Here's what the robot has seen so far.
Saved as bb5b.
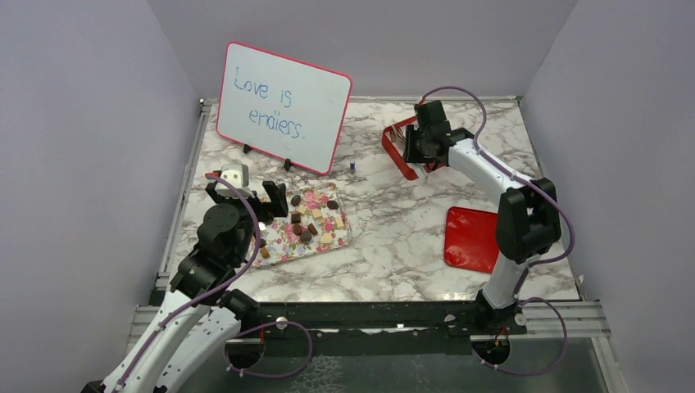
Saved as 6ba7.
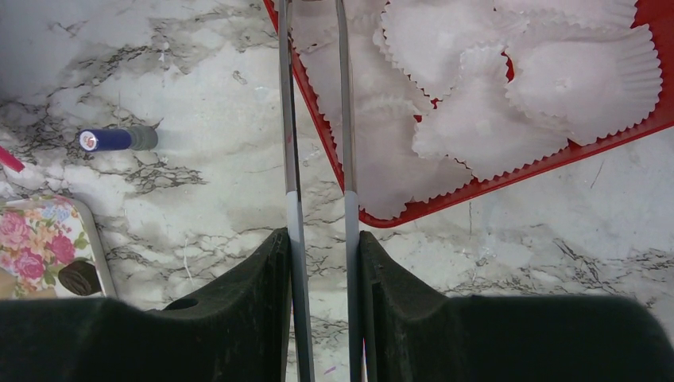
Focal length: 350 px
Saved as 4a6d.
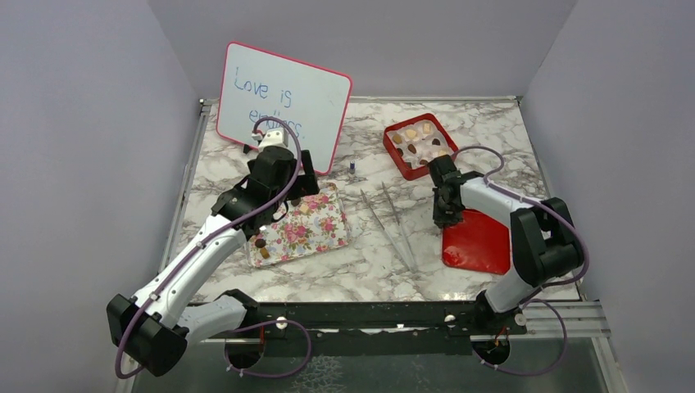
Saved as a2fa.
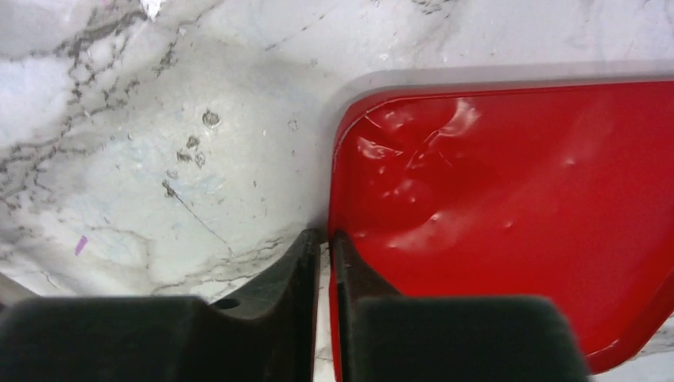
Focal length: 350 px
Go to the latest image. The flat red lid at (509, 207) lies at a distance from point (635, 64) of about 6.8 centimeters.
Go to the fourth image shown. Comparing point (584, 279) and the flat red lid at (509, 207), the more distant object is point (584, 279).
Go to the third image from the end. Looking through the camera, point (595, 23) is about 18.8 centimeters away.
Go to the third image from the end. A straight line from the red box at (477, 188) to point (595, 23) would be 11.1 centimeters long.
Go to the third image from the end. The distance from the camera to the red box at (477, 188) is 19.1 centimeters.
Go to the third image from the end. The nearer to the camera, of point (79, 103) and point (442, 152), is point (442, 152).
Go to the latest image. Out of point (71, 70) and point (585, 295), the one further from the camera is point (585, 295).
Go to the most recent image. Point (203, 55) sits 10.9 centimeters from the camera.
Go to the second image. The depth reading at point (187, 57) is 24.8 centimeters.
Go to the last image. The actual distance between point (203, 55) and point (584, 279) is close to 21.2 centimeters.
